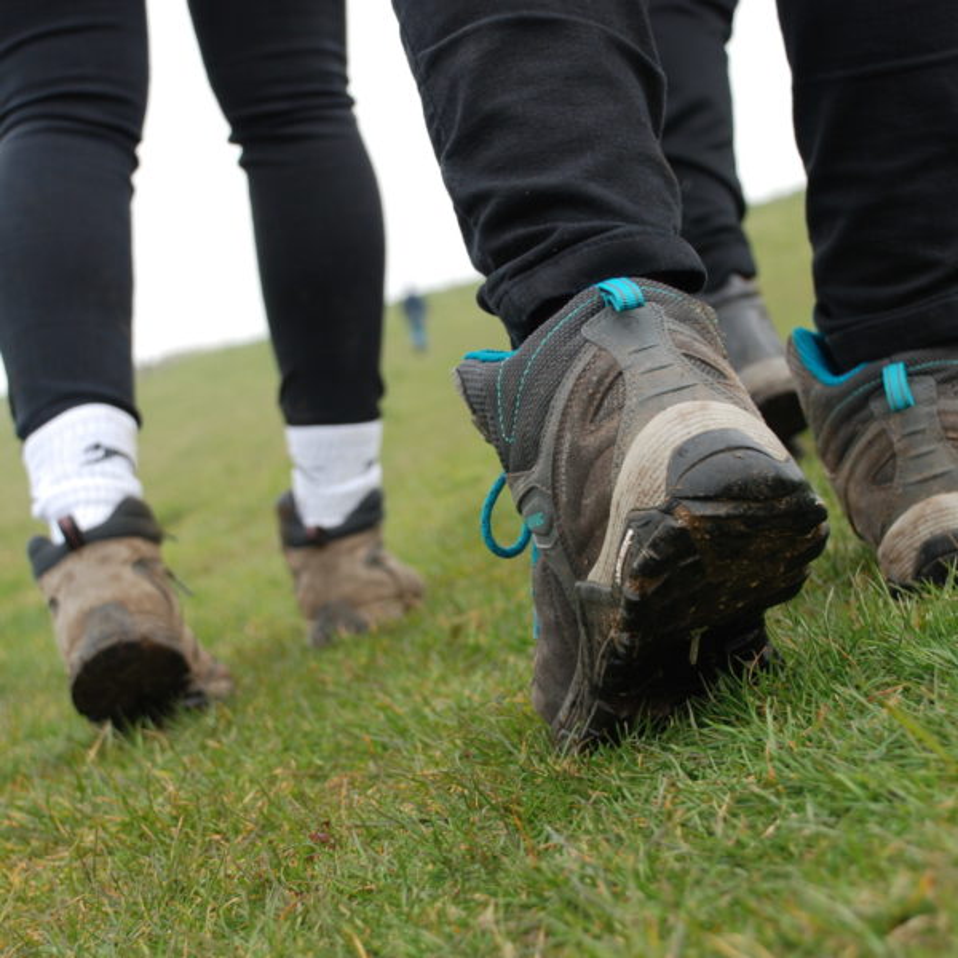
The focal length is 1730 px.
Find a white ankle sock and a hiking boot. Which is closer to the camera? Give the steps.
White ankle sock: at (82, 465), depth ≈ 113.8 cm
Hiking boot: at (639, 503), depth ≈ 78.7 cm
Compare the depths: 78.7 < 113.8
Closer to the camera: hiking boot
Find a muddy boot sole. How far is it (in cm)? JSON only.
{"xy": [690, 588], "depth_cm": 78.4}
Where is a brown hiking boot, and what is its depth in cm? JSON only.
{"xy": [123, 621], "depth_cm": 110.6}
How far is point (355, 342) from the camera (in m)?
1.373
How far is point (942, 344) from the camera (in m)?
0.978
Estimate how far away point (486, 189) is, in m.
0.863
